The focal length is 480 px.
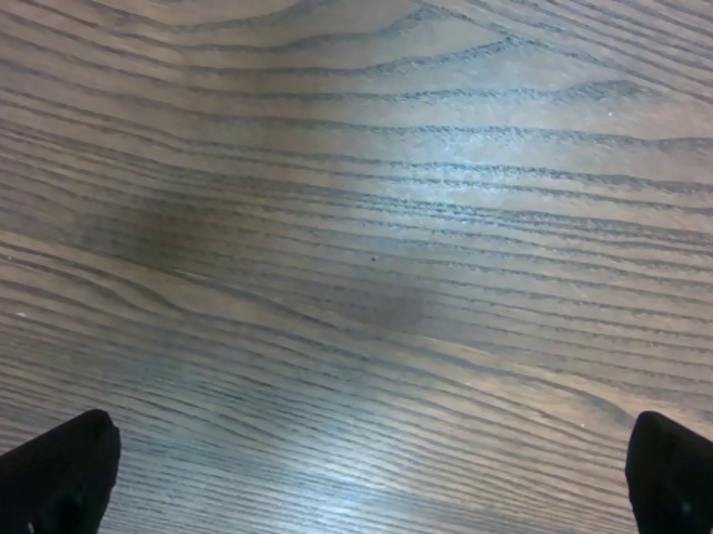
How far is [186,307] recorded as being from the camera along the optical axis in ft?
0.632

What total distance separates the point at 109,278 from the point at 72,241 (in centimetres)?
1.9

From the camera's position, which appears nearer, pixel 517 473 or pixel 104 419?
pixel 104 419

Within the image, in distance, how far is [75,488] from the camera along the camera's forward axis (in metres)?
0.082

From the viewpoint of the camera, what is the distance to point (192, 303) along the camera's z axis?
0.192m

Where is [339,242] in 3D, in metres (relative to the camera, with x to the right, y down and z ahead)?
(-0.007, -0.010, 0.190)

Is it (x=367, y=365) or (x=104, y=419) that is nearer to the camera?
(x=104, y=419)

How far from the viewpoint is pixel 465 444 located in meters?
0.209

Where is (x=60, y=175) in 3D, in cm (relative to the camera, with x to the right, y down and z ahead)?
(-11.0, -3.4, 18.1)

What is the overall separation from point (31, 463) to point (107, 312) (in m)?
0.130

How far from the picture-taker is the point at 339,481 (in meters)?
0.211

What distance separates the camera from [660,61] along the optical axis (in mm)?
180

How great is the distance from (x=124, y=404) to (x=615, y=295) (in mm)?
209

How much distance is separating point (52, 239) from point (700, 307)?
0.265m

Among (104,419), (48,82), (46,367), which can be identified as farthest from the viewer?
(46,367)

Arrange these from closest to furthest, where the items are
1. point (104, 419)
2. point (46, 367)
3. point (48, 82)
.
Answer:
1. point (104, 419)
2. point (48, 82)
3. point (46, 367)

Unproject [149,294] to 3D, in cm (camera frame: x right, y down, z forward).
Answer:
(-8.2, 1.1, 19.1)

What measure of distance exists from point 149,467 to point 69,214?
110mm

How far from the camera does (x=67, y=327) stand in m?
0.193

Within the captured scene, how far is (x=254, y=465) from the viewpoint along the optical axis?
208mm

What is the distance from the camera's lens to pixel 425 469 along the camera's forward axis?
21.1 centimetres

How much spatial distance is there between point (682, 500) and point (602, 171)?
0.141m
